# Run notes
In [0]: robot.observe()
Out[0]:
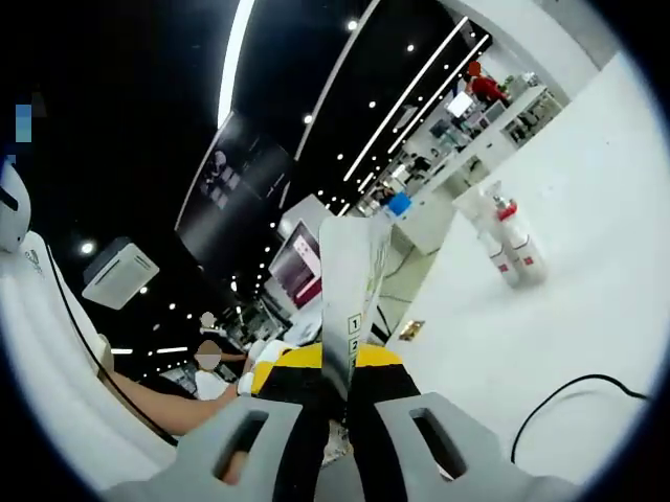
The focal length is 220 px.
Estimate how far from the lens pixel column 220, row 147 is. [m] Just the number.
0.64

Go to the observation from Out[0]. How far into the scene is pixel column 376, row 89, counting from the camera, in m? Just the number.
3.33

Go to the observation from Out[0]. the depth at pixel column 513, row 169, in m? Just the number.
0.63

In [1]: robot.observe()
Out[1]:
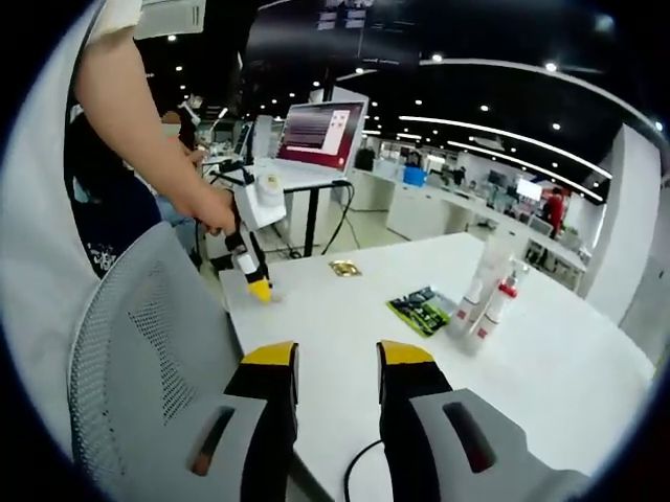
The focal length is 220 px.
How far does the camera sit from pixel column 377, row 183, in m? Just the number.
3.67

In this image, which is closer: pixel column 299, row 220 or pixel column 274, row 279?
pixel column 274, row 279

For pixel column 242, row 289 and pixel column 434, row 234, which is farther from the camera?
pixel column 434, row 234

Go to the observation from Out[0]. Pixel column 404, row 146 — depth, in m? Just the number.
4.98

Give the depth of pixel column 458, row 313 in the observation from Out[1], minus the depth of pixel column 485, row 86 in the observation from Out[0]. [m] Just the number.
-1.96

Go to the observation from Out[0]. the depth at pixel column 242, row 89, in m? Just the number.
1.72

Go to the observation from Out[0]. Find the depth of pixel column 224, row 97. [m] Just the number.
1.32

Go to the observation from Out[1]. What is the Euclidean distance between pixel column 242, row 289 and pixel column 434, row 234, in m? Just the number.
2.74

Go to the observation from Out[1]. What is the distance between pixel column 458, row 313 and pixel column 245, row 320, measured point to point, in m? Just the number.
0.35

